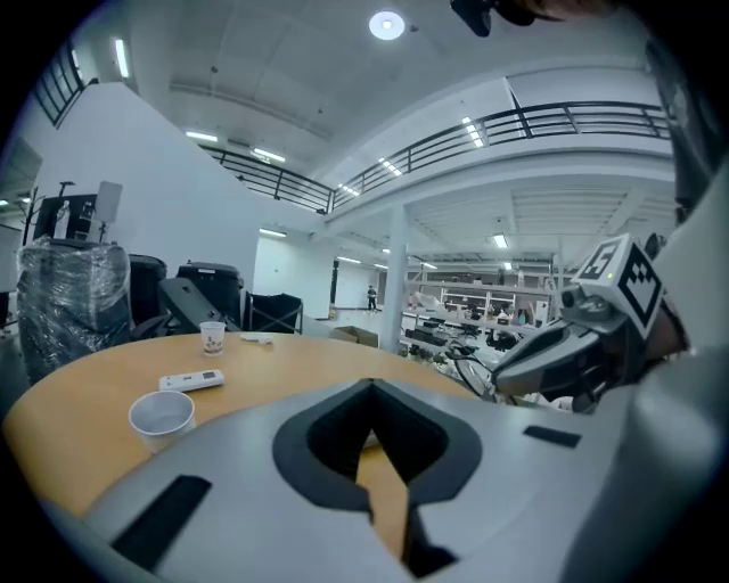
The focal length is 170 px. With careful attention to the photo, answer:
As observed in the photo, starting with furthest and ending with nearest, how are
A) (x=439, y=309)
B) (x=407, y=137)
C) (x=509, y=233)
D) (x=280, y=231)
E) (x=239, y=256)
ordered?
(x=280, y=231) → (x=407, y=137) → (x=509, y=233) → (x=439, y=309) → (x=239, y=256)

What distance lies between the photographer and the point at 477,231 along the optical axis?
324.0cm

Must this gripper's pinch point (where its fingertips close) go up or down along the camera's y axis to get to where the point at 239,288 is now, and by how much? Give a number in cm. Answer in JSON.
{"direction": "up", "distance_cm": 8.2}

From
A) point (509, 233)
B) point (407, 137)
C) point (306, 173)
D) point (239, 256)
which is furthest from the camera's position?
point (306, 173)

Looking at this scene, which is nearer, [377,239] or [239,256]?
[239,256]

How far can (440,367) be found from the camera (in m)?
2.354

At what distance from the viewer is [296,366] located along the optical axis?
436 millimetres

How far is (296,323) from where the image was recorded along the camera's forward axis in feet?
5.320

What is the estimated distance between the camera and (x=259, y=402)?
257 mm

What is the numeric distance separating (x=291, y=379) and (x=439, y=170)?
8.663 ft

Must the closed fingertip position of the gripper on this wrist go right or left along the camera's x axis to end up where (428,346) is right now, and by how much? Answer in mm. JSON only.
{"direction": "right", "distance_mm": 853}

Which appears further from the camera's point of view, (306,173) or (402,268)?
(306,173)

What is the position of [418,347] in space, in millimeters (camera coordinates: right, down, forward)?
(801, 874, 2547)

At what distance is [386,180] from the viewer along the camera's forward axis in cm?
305.6

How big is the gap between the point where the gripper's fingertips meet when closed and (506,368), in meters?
0.134

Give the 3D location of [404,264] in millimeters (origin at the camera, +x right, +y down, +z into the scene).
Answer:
(560, -401, 2490)

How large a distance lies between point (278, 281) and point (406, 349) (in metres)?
3.650

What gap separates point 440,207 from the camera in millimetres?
2745

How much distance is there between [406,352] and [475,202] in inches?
106.11

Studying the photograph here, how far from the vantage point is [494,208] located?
91.25 inches

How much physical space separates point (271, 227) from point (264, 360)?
4648mm

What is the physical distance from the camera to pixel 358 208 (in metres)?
3.168

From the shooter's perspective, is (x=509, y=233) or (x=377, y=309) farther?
(x=377, y=309)

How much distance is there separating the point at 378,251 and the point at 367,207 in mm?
1887

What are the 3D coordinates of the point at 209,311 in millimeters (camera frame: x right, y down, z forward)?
(-870, 108, 750)

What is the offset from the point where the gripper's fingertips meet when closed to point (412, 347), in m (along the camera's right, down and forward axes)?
(0.718, 0.837, 2.497)

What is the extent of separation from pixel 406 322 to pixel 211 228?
316.0 cm
